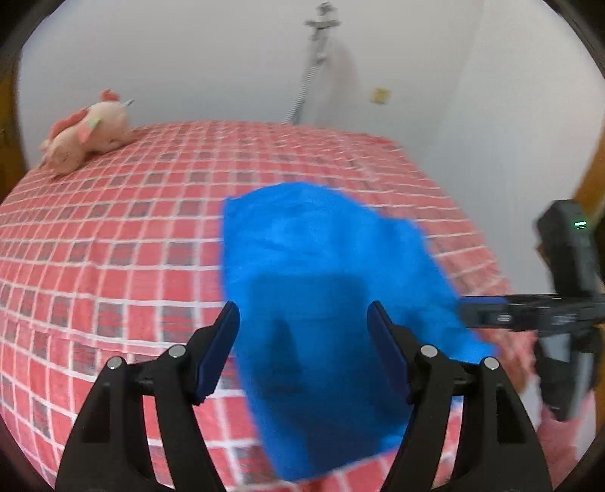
Q1. I'm trying to tell which is farther from the camera, the surface at (245, 431) or the surface at (364, 132).
A: the surface at (364, 132)
B: the surface at (245, 431)
A1. A

Q2. Estimate depth: the surface at (455, 175).
A: 1.209 m
B: 0.758 m
A2. A

Q3. the surface at (186, 138) further from lens than the surface at (243, 219)
A: Yes
B: No
A3. A

Q4. How much more remote from the camera is the surface at (193, 215) than the surface at (227, 399)?
A: 0.157 m
B: 0.325 m
C: 0.076 m
D: 0.673 m
A4. A

Q5. distance from the surface at (455, 175) to the surface at (245, 431)?
A: 0.375 m
B: 0.610 m
C: 0.990 m
D: 1.607 m
A5. D

Q6. Judging from the image, how far is the surface at (193, 215) from the surface at (364, 132)?
A: 2.856 m
B: 1.184 m
C: 4.437 m
D: 1.839 m
A6. B

